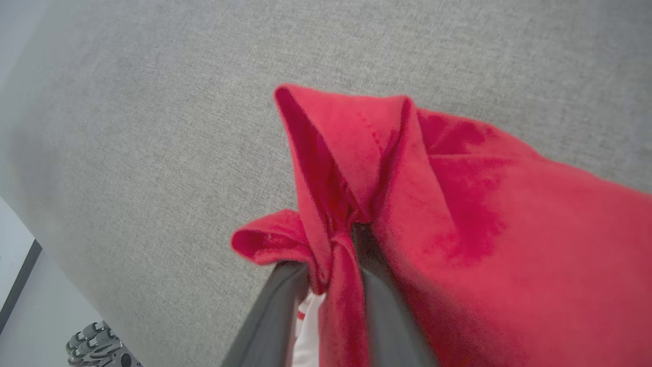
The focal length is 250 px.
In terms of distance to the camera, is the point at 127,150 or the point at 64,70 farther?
the point at 64,70

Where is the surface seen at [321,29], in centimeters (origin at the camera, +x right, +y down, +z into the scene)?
(-0.2, -9.5, 15.6)

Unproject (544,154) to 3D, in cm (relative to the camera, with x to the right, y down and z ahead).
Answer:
(9.7, -1.2, 10.8)

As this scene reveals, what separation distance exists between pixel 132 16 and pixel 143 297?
0.250 meters

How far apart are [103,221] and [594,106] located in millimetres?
309

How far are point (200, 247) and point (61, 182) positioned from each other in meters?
0.174

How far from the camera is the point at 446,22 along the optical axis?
0.135m

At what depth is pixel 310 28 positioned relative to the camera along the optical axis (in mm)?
159

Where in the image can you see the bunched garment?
(484, 255)

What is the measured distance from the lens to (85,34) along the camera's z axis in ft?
0.824

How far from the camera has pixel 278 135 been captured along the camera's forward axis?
0.146 meters

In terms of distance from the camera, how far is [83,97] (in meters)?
0.219

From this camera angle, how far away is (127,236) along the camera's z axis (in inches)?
6.92

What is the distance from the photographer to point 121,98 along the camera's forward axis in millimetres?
198

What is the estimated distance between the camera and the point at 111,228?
0.183 meters

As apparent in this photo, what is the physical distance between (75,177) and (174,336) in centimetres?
16.2

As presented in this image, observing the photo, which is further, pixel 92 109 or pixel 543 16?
pixel 92 109

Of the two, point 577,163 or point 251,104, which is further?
point 251,104
